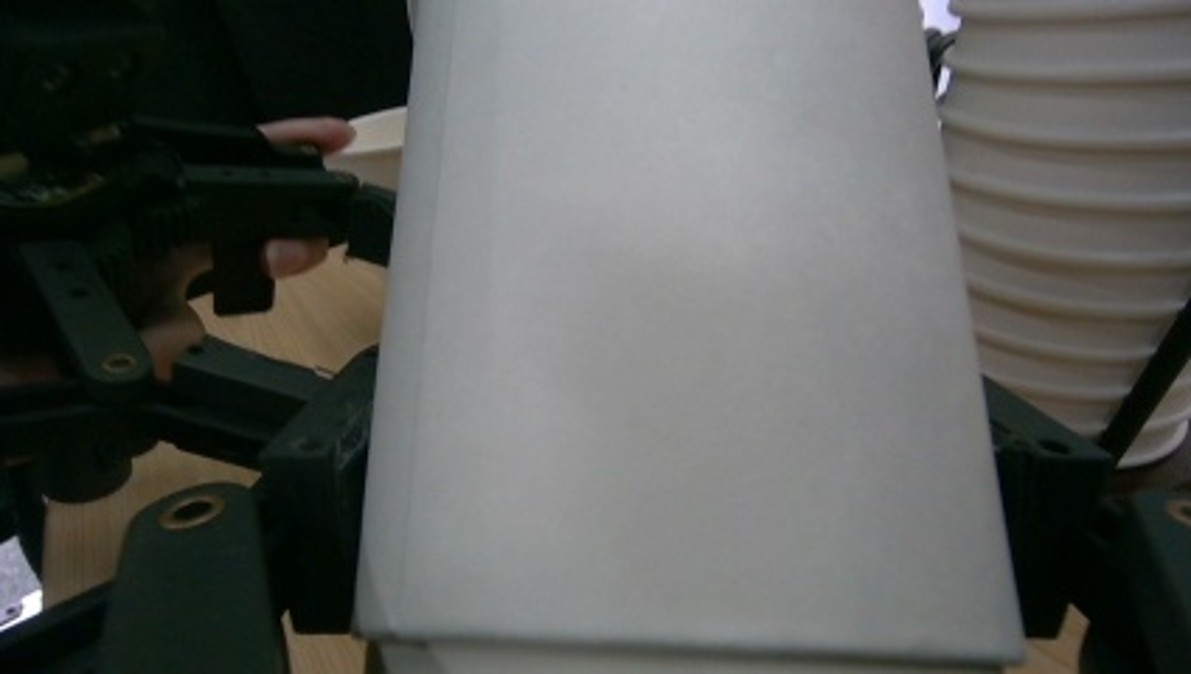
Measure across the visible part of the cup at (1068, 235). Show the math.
Physical size ≈ 1.5 cm
Edges: (1064, 262), (1073, 204)
Size in the image = √((1073 - 1064)² + (262 - 204)²) = 59 px
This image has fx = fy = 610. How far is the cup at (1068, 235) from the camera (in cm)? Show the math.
Distance = focal length · physical size / size in the image = 610 · 1.5 / 59 = 15.5 cm
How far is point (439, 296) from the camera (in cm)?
6.2
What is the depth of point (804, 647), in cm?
5.2
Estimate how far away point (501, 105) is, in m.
0.064
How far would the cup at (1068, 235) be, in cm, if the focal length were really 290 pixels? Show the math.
Distance = focal length · physical size / size in the image = 290 · 1.5 / 59 = 7.4 cm
